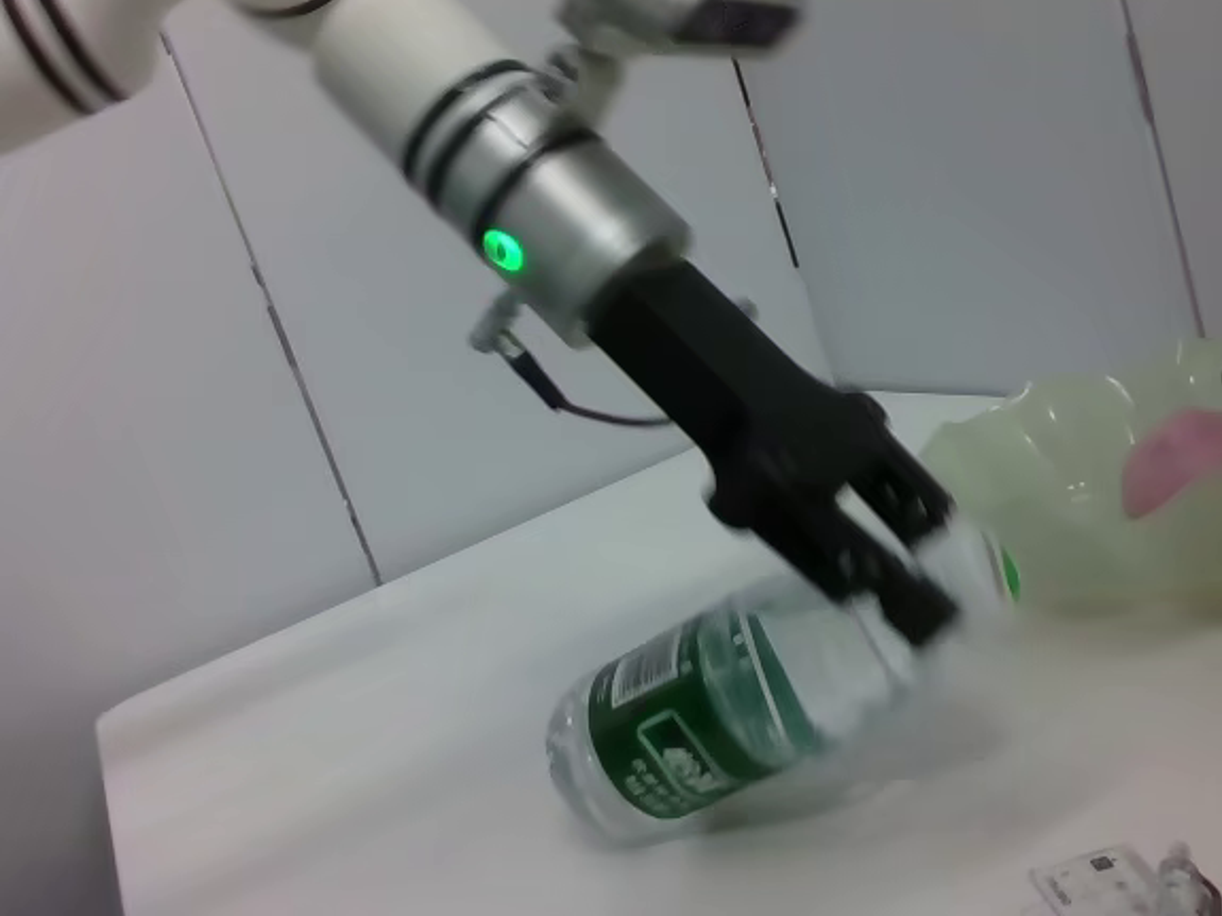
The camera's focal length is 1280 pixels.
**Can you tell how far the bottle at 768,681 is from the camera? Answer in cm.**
Roughly 41.5 centimeters

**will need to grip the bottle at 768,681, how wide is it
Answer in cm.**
Roughly 5.7 centimeters

